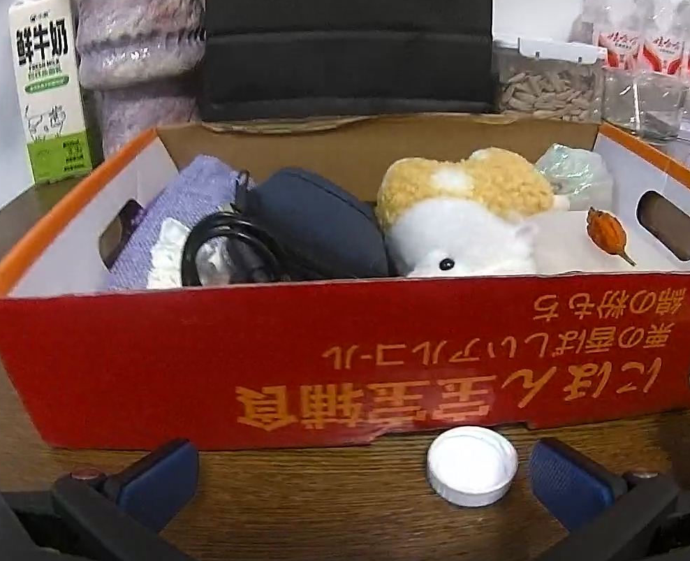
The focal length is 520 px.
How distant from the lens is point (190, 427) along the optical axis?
17.3 centimetres

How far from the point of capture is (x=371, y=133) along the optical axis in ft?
1.152

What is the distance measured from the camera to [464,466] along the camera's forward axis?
0.526 ft

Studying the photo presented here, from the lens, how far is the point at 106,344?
15.1 cm

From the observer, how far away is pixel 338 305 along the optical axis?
0.481 ft

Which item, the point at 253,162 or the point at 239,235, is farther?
the point at 253,162

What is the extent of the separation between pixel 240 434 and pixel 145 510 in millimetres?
70

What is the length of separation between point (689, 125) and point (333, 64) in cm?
37.3

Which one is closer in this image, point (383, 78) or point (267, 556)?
point (267, 556)

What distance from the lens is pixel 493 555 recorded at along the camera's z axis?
140 millimetres

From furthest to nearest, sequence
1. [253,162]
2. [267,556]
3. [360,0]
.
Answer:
[360,0] → [253,162] → [267,556]

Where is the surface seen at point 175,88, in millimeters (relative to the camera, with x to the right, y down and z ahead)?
(-166, -189, 468)

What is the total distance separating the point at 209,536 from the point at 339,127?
276 millimetres

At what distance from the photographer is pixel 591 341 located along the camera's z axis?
0.524ft

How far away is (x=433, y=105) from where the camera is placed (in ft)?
1.477

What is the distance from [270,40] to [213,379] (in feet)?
1.209

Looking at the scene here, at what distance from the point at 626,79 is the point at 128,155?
1.496 ft

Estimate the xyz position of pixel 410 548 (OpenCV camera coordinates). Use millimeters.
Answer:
(20, 83, 145)

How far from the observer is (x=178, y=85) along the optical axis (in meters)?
0.469

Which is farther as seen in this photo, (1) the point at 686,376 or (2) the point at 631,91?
(2) the point at 631,91

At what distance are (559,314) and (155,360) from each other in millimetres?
127

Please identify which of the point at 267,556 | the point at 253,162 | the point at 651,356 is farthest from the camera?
the point at 253,162

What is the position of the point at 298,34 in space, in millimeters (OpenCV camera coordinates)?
(-43, -220, 430)
